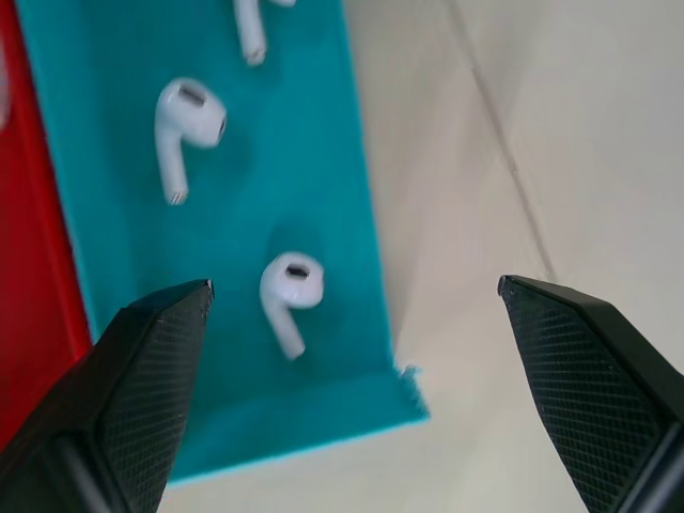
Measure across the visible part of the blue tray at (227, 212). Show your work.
True size ≈ 10.3 cm
Edge pixels: (74, 247), (369, 180)
Apparent size = √((369 - 74)² + (247 - 180)²) = 303 px
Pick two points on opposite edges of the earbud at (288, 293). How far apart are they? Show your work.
True size ≈ 3.1 cm
Edge pixels: (275, 334), (303, 253)
Apparent size = √((303 - 275)² + (334 - 253)²) = 86 px
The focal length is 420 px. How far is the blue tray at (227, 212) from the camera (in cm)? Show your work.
Distance from the camera = focal length · true size / apparent size = 420 · 10.3 / 303 = 14.3 cm
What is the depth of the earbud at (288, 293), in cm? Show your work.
Distance from the camera = focal length · true size / apparent size = 420 · 3.1 / 86 = 15.1 cm
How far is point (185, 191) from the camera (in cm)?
14.4
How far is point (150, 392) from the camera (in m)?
0.067
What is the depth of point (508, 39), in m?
0.173
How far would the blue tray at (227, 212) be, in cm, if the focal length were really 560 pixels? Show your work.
Distance from the camera = focal length · true size / apparent size = 560 · 10.3 / 303 = 19.0 cm
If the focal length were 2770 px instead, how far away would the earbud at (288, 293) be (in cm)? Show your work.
Distance from the camera = focal length · true size / apparent size = 2770 · 3.1 / 86 = 99.8 cm
